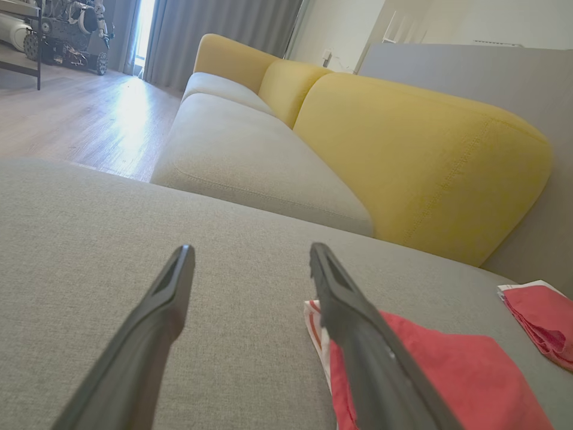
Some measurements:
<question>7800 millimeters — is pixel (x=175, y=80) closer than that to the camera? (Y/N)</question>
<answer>Y.</answer>
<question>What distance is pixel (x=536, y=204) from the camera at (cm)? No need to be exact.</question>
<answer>Approx. 81 centimeters.</answer>
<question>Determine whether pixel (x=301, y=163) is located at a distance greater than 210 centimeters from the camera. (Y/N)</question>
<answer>N.</answer>
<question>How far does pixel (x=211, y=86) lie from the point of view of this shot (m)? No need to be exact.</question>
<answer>Approx. 1.86 meters.</answer>
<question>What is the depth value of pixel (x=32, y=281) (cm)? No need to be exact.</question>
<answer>Approx. 20 centimeters.</answer>
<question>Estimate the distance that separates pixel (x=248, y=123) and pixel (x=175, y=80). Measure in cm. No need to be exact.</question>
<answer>Approx. 272 centimeters.</answer>
